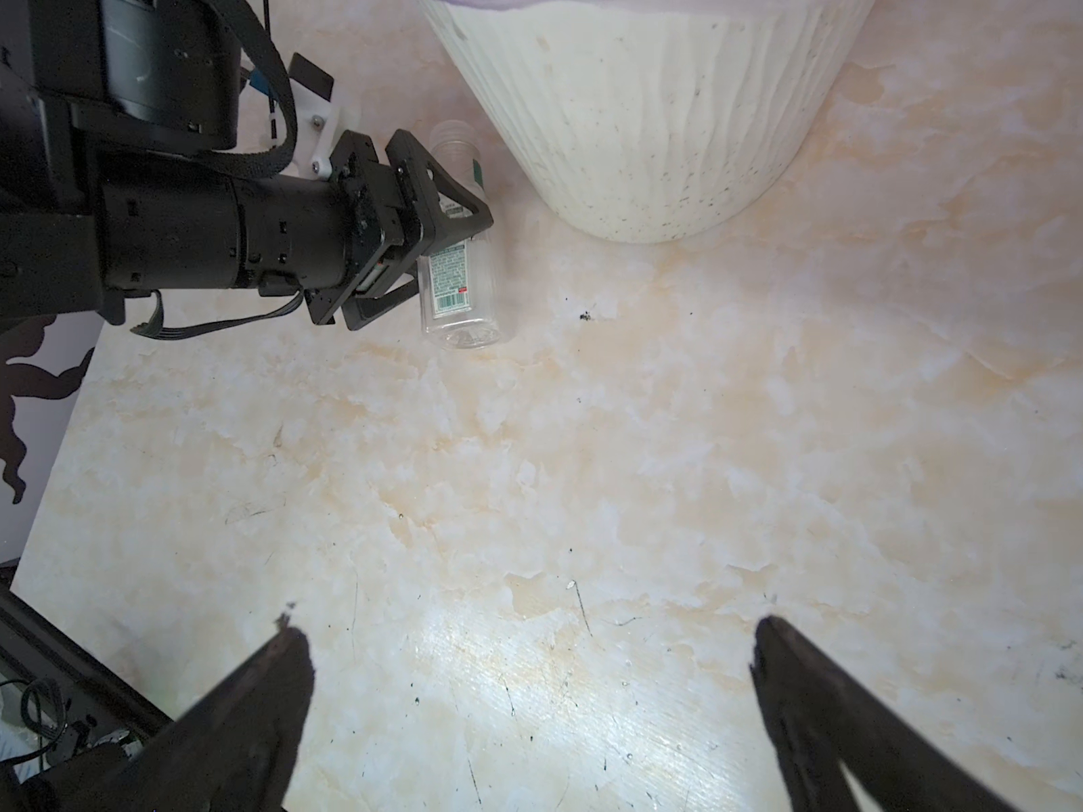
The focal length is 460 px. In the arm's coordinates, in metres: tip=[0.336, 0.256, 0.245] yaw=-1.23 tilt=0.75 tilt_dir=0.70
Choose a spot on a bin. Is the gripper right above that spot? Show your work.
Bin: pixel (639, 106)
Going straight down, the gripper lands at: (631, 541)
Error right in the picture ≈ 0.028 m
Error up in the picture ≈ 0.180 m
Picture right, in the arm's axes = (cos(yaw), sin(yaw)) = (cos(-1.23), sin(-1.23)) = (0.334, -0.942)
Picture up, in the arm's axes = (-sin(yaw), cos(yaw)) = (0.942, 0.334)
Move = error right * picture right + error up * picture up = 0.028 * (0.334, -0.942) + 0.180 * (0.942, 0.334) = (0.179, 0.034) m
Goal = tip + move = (0.336, 0.256) + (0.179, 0.034) = (0.515, 0.290) m
Distance to move = sqrt(0.179^2 + 0.034^2) = 0.182 m
Lined up (within 0.02 m)? 0.182 >= 0.02, so no
